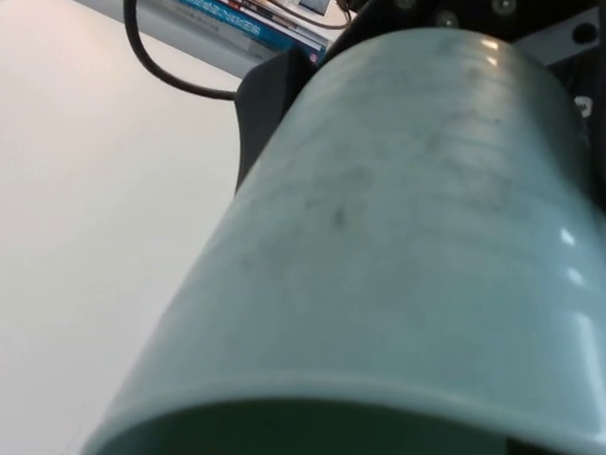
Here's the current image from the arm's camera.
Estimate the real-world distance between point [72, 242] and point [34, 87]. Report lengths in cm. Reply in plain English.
Measured in 3D, the distance from point [72, 242] to point [34, 87] is 23.1 cm.
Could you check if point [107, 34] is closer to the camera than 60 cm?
No
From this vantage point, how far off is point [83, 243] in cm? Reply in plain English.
The scene depth at point [83, 243] is 53.6 cm.
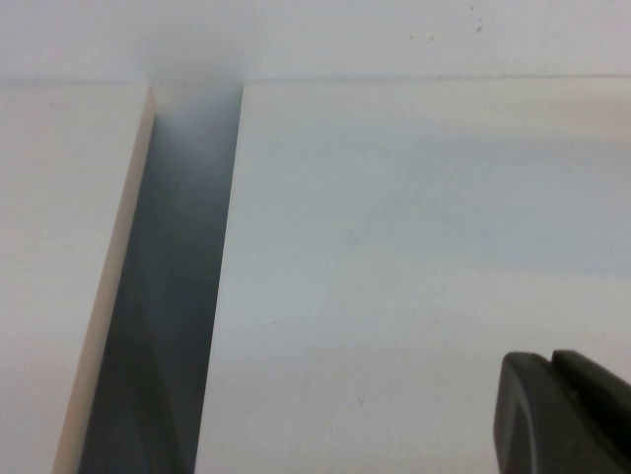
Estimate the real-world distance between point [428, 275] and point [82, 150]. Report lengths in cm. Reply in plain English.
Measured in 3D, the distance from point [428, 275] to point [82, 150] is 28.7 cm.
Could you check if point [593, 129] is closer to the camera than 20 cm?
No
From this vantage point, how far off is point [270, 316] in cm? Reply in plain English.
The scene depth at point [270, 316] is 32.4 cm.
